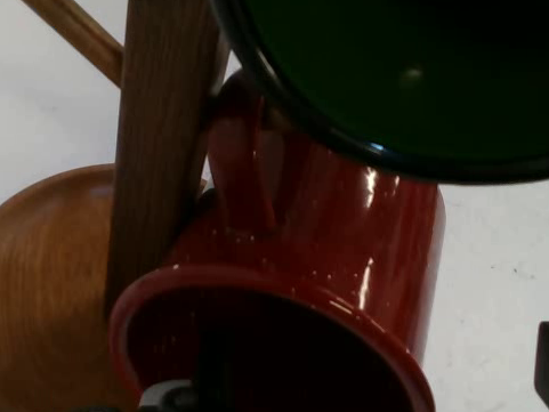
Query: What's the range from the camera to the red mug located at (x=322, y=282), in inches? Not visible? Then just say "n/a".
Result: 7.2 inches
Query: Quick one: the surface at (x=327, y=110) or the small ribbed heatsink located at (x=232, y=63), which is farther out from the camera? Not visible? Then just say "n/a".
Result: n/a
